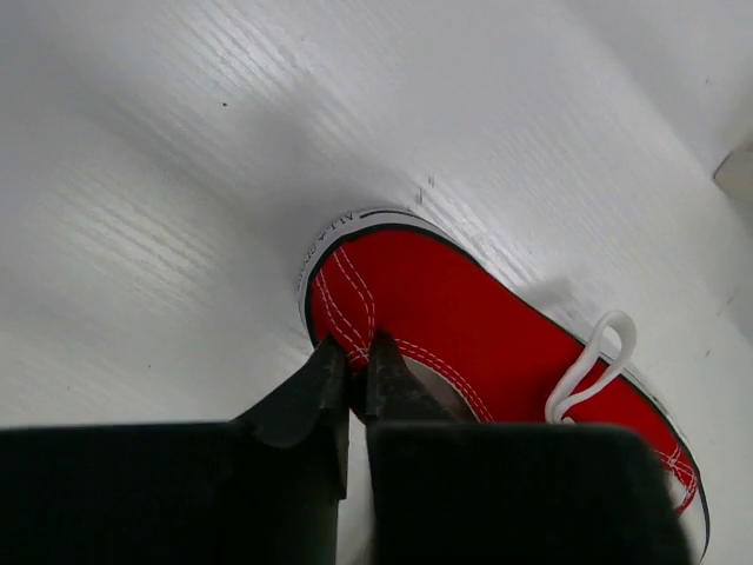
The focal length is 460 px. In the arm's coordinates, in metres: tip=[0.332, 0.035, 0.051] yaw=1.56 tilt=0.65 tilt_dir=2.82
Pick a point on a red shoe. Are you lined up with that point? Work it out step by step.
Red shoe: pixel (382, 270)
Where the gripper would land if lowered vertically: (343, 302)
Gap right in the image ≈ 0.009 m
Gap up in the image ≈ 0.021 m
Image right, in the arm's axes = (cos(yaw), sin(yaw)) = (cos(1.56), sin(1.56)) = (0.011, 1.000)
Image up, in the arm's axes = (-sin(yaw), cos(yaw)) = (-1.000, 0.011)
Move = gap right × image right + gap up × image up = 0.009 × (0.011, 1.000) + 0.021 × (-1.000, 0.011) = (-0.021, 0.009) m
New position = tip + move = (0.332, 0.035) + (-0.021, 0.009) = (0.311, 0.044) m
Length of the move = √((-0.021)² + 0.009²) = 0.023 m
Lined up (within 0.02 m)? 0.023 ≥ 0.02, so no
